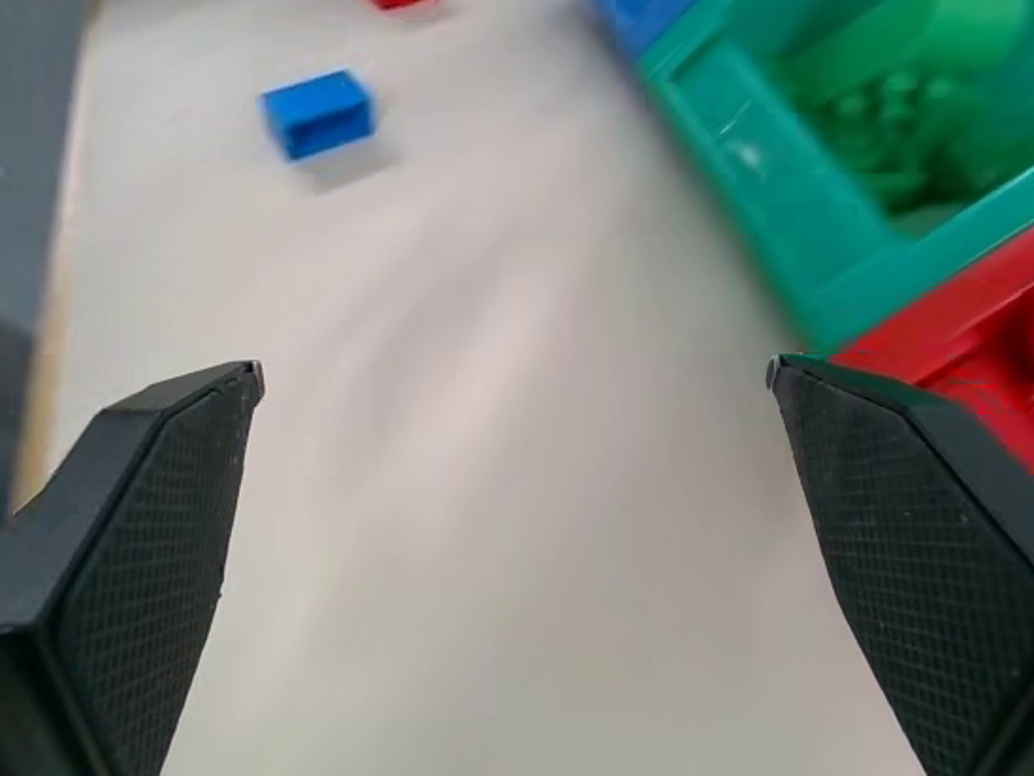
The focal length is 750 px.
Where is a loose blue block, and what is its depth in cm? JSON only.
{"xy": [317, 115], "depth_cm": 24.7}
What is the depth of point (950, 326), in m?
0.174
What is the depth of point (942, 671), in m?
0.067
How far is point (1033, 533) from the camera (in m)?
0.061
